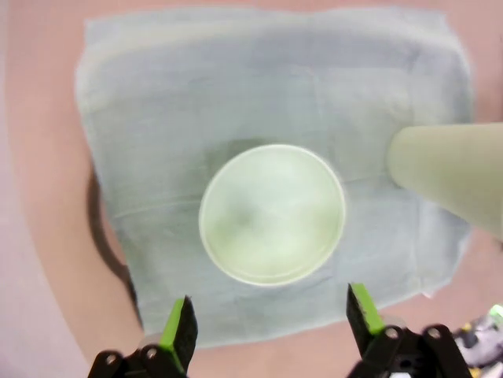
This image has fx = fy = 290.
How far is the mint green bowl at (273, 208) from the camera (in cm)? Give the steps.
Real span ≈ 12.3 cm
Opposite edges: (272, 145), (272, 285)
Apparent span = 285 − 145 = 140 px
Distance = focal length × real span / apparent span = 290 × 12.3 / 140 = 25.5 cm
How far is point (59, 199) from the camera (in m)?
0.234
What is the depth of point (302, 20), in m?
0.246
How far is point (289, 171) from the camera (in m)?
0.249
